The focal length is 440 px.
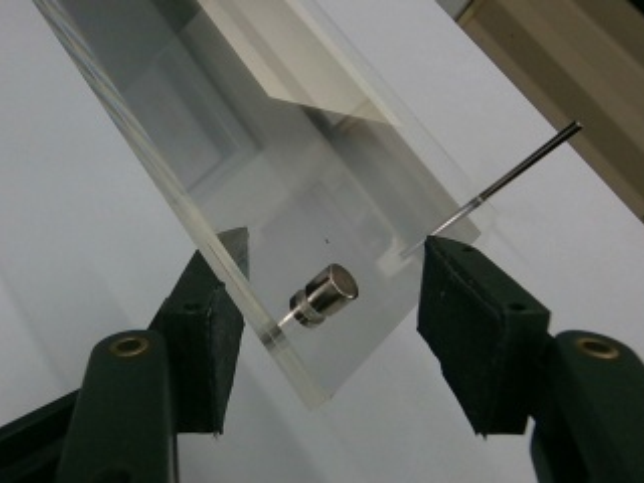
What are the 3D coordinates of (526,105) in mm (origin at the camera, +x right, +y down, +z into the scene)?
(195, -131, 431)

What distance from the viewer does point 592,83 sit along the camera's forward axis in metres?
1.268

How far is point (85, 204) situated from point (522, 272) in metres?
0.234

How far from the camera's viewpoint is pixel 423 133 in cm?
29.0

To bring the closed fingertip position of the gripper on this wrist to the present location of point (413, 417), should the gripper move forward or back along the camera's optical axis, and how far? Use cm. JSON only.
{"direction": "forward", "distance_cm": 6.9}

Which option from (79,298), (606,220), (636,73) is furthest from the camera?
(636,73)

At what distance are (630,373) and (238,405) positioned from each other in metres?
0.119

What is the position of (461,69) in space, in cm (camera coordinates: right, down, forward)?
(12.4, -15.3, 39.5)

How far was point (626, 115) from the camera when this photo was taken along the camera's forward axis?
1249 millimetres

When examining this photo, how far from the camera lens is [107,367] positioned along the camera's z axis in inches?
2.38

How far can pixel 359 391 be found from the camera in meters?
0.176

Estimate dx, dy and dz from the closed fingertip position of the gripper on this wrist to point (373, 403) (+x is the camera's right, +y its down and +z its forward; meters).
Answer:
(0.019, 0.059, 0.064)

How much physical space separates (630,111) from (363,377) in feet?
4.605

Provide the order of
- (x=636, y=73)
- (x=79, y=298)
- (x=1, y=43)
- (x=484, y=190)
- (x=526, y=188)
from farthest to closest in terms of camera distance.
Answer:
(x=636, y=73) → (x=526, y=188) → (x=484, y=190) → (x=1, y=43) → (x=79, y=298)

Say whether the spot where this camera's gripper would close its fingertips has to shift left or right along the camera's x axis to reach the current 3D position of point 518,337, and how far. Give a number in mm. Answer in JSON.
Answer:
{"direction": "right", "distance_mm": 30}

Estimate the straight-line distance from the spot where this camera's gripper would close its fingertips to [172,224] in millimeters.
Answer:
96

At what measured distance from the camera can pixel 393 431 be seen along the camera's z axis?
175 mm

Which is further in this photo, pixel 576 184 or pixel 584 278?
pixel 576 184

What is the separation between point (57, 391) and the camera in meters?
0.134

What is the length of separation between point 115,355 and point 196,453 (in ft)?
0.299

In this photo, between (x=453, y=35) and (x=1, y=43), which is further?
(x=453, y=35)

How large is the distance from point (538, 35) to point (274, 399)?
1.461 metres

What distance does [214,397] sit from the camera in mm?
74

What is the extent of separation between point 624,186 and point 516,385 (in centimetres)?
150.2

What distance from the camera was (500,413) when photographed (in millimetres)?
75

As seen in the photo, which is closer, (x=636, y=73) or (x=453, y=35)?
(x=453, y=35)

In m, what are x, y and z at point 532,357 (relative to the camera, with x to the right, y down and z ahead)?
(0.034, 0.019, 0.074)
